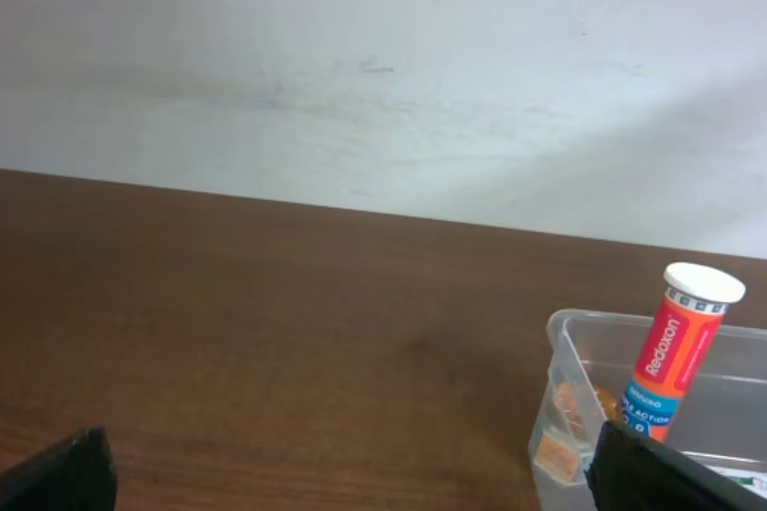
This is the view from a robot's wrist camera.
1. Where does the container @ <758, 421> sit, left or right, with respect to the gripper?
Pretty sure it's right.
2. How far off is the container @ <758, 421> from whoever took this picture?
Roughly 31.1cm from the viewpoint.
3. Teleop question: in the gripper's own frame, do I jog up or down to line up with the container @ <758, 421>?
The gripper should go down.
